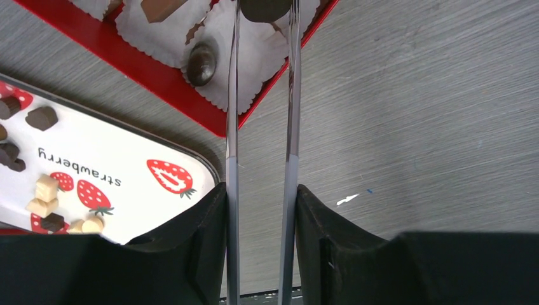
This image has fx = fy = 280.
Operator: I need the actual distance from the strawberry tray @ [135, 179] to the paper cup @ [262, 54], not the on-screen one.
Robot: Straight line: 22.9 centimetres.
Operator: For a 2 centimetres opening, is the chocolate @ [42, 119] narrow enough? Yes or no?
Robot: no
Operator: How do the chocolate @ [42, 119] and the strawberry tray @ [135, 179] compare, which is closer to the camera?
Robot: Closer: the chocolate
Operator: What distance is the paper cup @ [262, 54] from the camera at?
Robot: Maybe 23.5 centimetres.
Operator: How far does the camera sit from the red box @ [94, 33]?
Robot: Depth: 21.3 centimetres.
